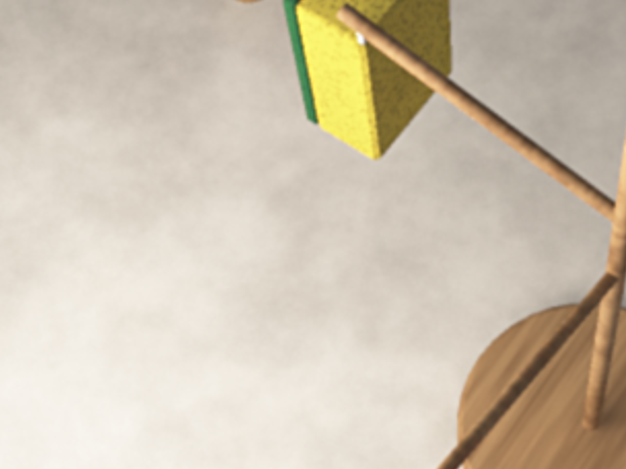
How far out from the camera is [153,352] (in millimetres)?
826

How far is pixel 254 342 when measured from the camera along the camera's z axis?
2.700 ft

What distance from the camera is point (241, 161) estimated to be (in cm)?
87.3

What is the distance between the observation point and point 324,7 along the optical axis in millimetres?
597

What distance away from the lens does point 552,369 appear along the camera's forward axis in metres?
0.783
